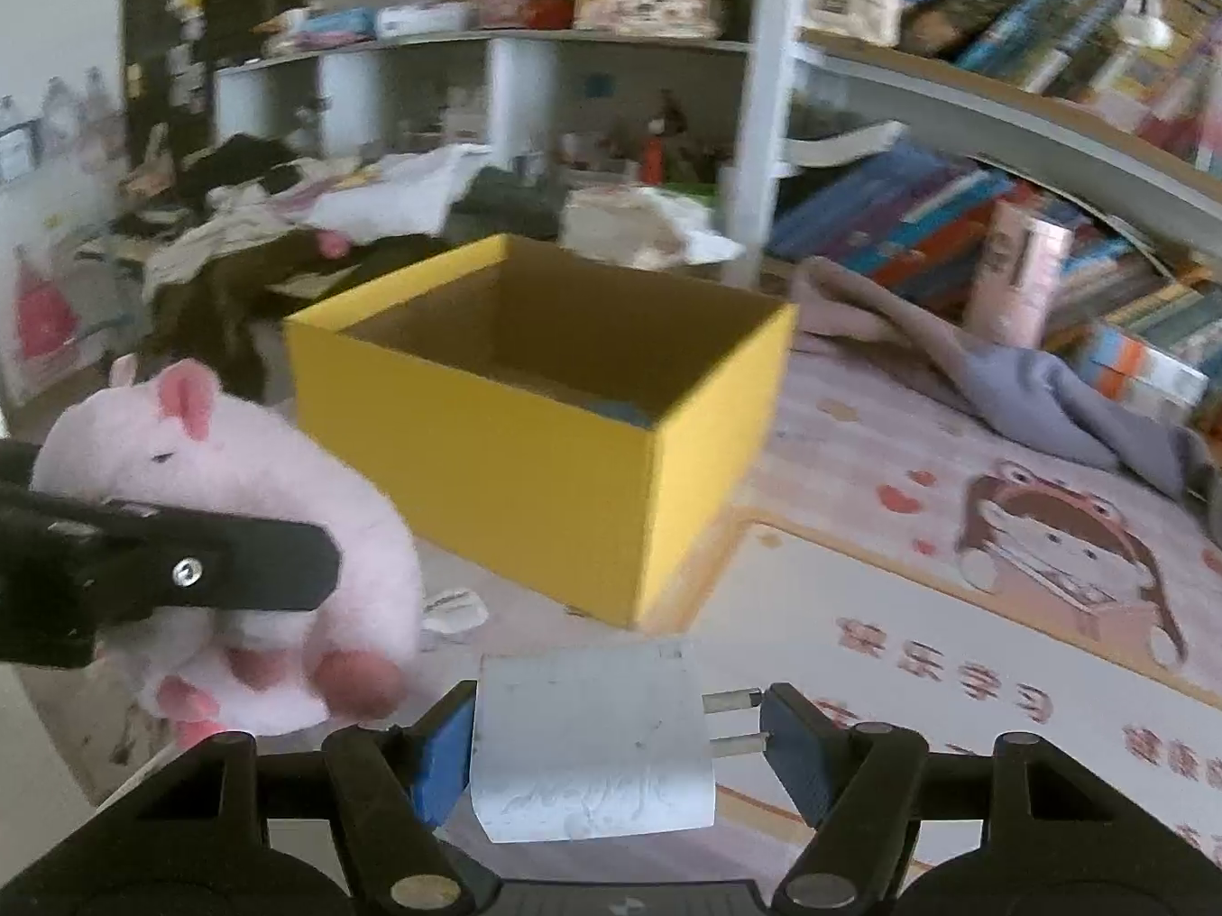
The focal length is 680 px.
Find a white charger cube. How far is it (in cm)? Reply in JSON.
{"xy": [592, 744], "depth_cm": 12.0}
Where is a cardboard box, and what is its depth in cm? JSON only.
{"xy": [556, 417], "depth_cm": 28.7}
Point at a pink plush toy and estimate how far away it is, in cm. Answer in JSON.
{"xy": [171, 442], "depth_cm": 11.4}
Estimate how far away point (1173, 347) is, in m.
0.557
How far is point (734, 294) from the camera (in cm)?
42.8
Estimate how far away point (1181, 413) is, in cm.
54.9
